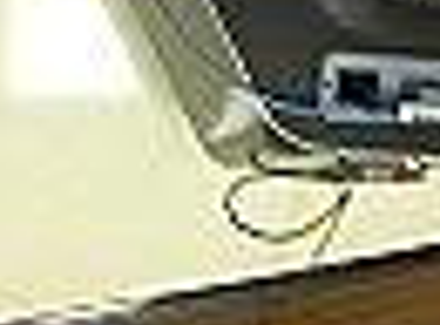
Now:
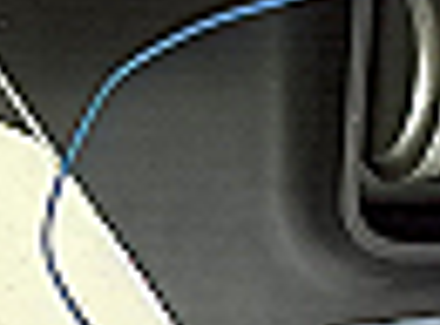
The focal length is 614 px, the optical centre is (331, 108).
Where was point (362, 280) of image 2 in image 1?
[361, 13]
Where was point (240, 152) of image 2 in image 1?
out of view
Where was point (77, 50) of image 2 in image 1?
out of view
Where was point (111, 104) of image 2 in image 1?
out of view
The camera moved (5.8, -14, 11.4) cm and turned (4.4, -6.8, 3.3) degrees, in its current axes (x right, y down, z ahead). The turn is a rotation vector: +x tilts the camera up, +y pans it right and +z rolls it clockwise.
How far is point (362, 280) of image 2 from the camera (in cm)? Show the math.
Same point in image 1: (361, 13)
Lens distortion: small
With the camera's turn undone = (361, 13) rotated by (-4.4, 6.8, -3.3) degrees = (430, 56)
Parallax in y = 56 - 280 = -224 px
Pixels from centre = 56 - 108 = -52 px
Depth = (focal length · move down - pixels from centre · move ahead) / parallax = (614 · (-14) - (-52) · 11.4) / (-224) = (-8596 - (-592.8)) / (-224) = -8003.2 / (-224) = 35.7 cm
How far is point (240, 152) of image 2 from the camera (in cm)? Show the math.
Same point in image 1: out of view, so can't triangulate
Estimated depth ≈ 33.7 cm
